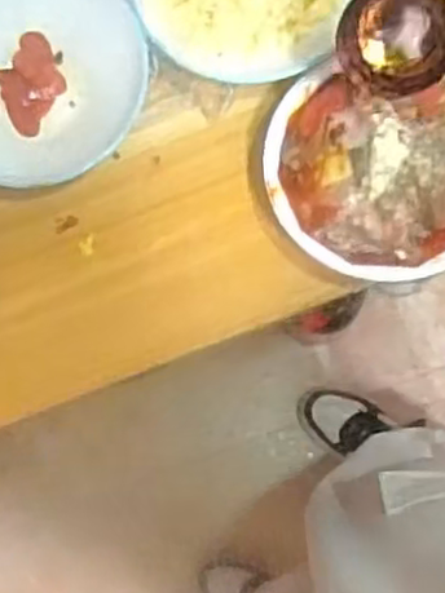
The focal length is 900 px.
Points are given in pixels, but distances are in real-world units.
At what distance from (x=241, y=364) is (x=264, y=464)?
16.0 centimetres

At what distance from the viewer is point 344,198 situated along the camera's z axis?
659 mm

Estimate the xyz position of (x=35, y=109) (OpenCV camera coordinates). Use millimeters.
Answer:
(-144, -144, 696)

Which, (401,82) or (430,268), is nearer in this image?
(401,82)

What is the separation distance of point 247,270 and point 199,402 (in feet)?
2.436

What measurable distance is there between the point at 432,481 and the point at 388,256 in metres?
0.287

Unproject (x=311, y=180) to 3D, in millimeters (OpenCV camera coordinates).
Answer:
(62, -82, 666)

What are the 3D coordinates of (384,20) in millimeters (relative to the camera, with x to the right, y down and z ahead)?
(95, -165, 573)

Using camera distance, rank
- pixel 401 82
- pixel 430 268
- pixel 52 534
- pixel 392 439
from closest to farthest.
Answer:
1. pixel 401 82
2. pixel 430 268
3. pixel 392 439
4. pixel 52 534

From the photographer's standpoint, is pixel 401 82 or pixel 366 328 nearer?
pixel 401 82

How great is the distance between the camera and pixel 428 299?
142.1cm

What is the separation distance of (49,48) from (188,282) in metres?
0.209

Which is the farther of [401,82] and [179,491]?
[179,491]

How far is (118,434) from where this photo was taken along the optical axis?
4.568ft

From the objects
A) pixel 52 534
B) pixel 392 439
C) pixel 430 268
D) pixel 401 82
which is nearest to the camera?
pixel 401 82

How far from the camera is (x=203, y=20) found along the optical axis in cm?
69.4

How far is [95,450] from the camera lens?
1385 mm

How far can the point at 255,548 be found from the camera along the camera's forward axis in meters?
1.324

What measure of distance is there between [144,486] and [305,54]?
87.5 cm

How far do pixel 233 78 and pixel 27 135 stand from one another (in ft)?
0.529

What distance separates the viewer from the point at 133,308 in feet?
2.252

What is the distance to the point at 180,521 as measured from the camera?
1.406m

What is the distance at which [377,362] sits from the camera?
1.426 meters
